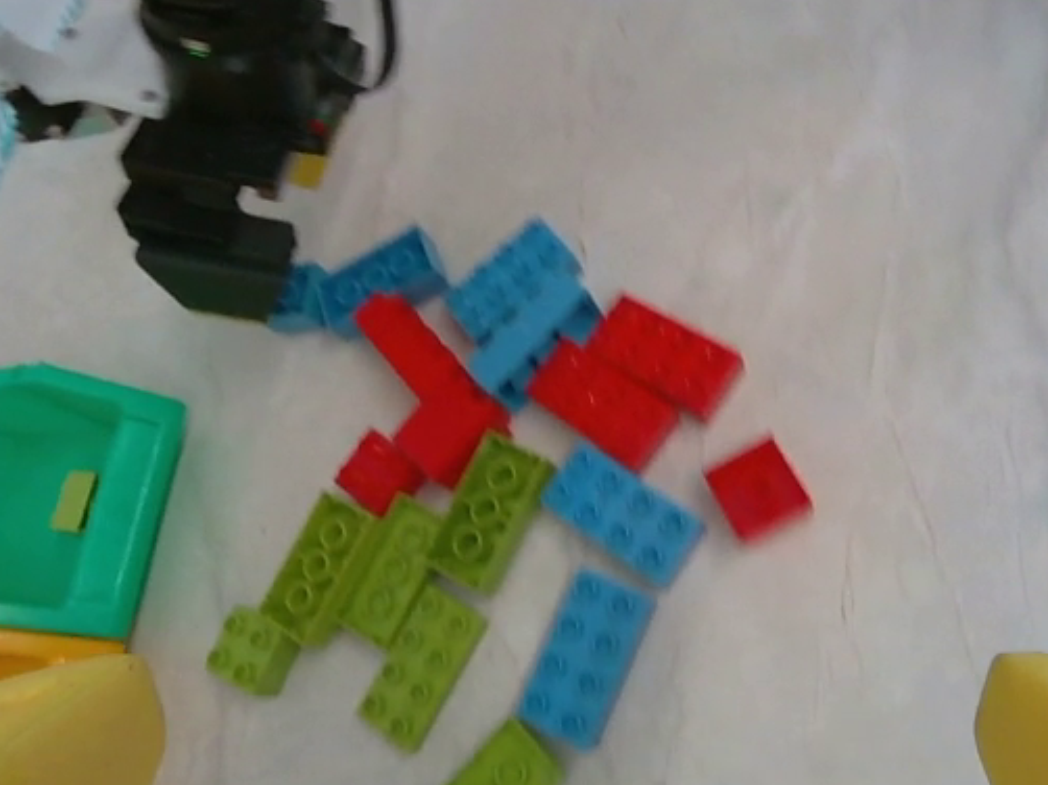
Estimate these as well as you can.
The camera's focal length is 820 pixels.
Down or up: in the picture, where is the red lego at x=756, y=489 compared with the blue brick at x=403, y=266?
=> Down
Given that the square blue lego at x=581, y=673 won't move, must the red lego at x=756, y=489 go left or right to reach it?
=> Left
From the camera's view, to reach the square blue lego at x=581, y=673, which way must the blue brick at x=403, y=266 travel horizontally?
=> Right
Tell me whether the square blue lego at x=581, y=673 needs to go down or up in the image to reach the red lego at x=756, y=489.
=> Up
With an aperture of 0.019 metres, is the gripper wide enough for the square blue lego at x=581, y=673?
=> No
